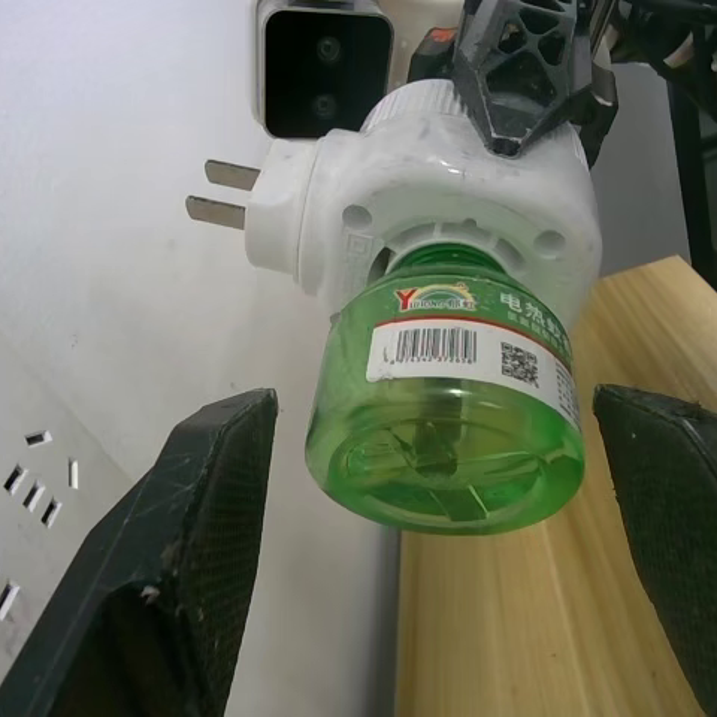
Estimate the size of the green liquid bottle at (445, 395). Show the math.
True size: about 5.3 cm
Edge pixels: (445, 245), (445, 532)
Apparent size = 532 - 245 = 287 px
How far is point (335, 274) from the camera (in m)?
0.122
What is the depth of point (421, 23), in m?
0.175
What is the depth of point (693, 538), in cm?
7.3
